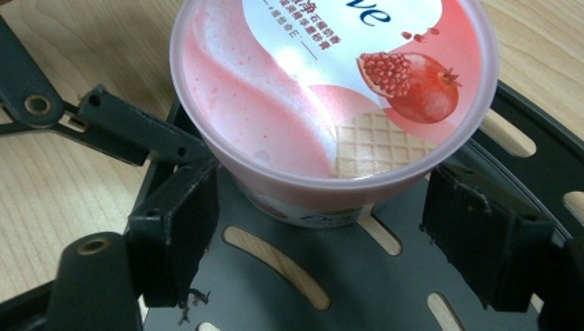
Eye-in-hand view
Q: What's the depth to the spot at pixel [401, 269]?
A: 131 millimetres
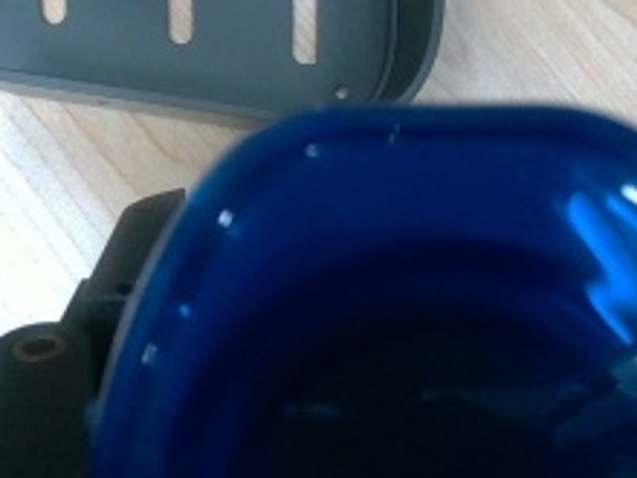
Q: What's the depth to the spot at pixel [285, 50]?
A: 200 millimetres
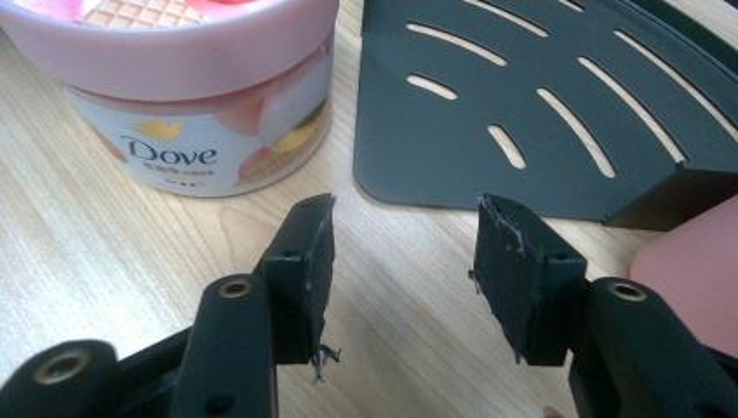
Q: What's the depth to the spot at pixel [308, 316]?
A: 74 millimetres
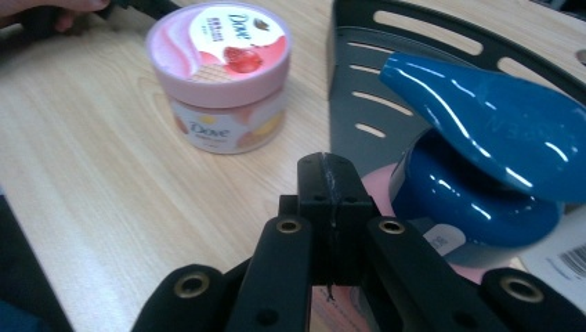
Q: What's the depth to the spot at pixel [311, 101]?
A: 273 millimetres
